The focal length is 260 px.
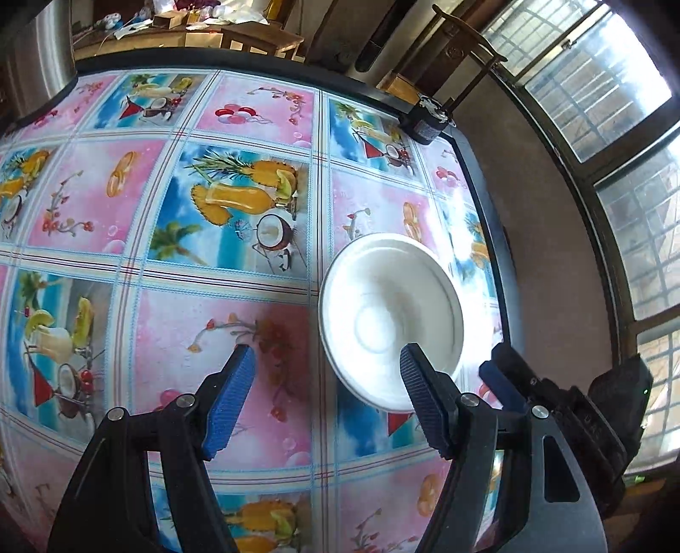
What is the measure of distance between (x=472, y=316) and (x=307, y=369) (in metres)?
0.19

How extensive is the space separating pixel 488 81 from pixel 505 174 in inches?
21.85

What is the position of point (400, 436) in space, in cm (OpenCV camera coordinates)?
(6.4, 13.6, 19.2)

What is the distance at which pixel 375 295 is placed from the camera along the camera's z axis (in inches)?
8.80

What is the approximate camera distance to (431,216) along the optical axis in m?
0.29

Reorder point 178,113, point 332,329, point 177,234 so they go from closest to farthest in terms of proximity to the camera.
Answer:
point 332,329, point 177,234, point 178,113

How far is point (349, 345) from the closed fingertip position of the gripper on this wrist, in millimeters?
73

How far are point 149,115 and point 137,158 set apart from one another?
7.1 centimetres

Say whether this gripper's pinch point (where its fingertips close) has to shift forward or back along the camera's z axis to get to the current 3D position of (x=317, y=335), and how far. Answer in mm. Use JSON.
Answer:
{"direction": "forward", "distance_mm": 64}

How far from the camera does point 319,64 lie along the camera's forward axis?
4.692 ft

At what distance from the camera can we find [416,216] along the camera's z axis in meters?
0.28

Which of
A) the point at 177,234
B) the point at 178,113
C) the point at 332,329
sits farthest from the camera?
the point at 178,113

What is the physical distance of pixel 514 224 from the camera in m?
0.90

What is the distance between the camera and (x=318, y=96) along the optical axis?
0.977 ft

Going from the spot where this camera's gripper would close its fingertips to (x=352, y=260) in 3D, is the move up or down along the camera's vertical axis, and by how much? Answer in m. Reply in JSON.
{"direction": "up", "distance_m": 0.047}

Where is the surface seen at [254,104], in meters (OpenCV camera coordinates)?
(-0.085, -0.205, 0.250)

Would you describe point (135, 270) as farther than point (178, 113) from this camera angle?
No

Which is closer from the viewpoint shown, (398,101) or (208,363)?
(208,363)

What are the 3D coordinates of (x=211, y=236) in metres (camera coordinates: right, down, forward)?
(-0.088, -0.033, 0.186)

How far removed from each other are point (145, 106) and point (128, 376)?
0.917ft

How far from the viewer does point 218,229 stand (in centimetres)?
19.0

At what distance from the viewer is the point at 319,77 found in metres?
0.31

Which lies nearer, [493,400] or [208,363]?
[208,363]

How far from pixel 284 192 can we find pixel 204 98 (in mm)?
170

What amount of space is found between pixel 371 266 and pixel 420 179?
18.4cm

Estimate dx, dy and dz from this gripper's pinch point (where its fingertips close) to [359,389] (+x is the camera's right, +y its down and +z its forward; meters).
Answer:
(0.020, 0.031, 0.014)

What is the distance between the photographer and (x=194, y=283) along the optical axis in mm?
171
